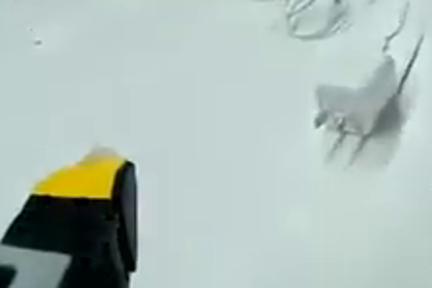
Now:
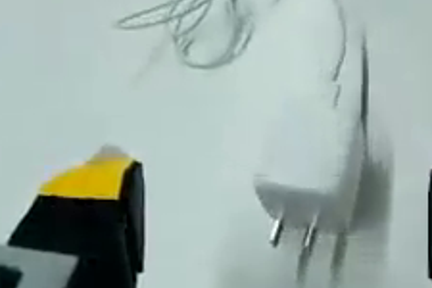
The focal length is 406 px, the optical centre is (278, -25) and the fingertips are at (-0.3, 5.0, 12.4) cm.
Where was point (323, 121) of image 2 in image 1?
[370, 57]
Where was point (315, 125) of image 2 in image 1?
[363, 58]
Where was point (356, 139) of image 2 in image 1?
[391, 72]
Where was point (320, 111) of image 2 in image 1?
[369, 49]
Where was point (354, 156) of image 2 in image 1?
[385, 80]
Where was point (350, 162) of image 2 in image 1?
[380, 79]
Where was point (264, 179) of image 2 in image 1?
[319, 83]
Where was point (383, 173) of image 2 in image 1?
[405, 107]
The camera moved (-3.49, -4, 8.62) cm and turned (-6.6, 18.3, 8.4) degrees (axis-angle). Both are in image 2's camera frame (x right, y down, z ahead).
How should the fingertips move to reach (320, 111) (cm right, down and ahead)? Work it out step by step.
In image 1: (369, 49)
Lens distortion: small
Corrected for the turn = (369, 49) rotated by (6.6, -18.3, -8.4) degrees = (244, -4)
Parallax in y = -4 - 111 = -115 px
Pixels from centre = -4 - (-25) = 21 px
Depth = (focal length × move down - pixels from centre × move ahead) / parallax = (406 × (-4) - 21 × 8.62) / (-115) = (-1624 - 181.02) / (-115) = -1805.02 / (-115) = 15.7 cm
Right of the camera ≈ 1.7 cm
Down from the camera ≈ 5.5 cm
From the fingertips = (right, down, depth) - fingertips = (1.7, 5.5, 15.7) - (-0.3, 5.0, 12.4) = (2.0, 0.5, 3.3) cm
Between the fingers? no
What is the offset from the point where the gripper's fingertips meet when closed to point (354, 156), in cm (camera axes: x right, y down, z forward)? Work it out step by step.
In image 1: (385, 80)
Lens distortion: too large to triangulate
Estimated depth ≈ 13.7 cm
Right of the camera ≈ 2.8 cm
Down from the camera ≈ 6.7 cm
From the fingertips = (right, down, depth) - fingertips = (2.8, 6.7, 13.7) - (-0.3, 5.0, 12.4) = (3.1, 1.7, 1.3) cm
Between the fingers? maybe
